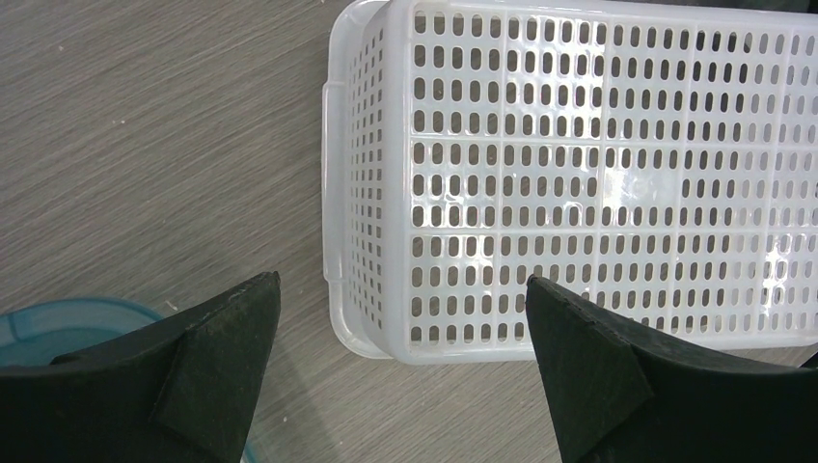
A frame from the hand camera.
Question: How far do the fingertips need to slide left or right to match up with the white basket located at column 569, row 140? Report lengths in cm. No need to be exact.
Answer: 9 centimetres right.

Question: Find the distance between the white basket located at column 569, row 140 and the camera. Report lengths in cm. No need to be exact.
Answer: It's roughly 22 centimetres from the lens.

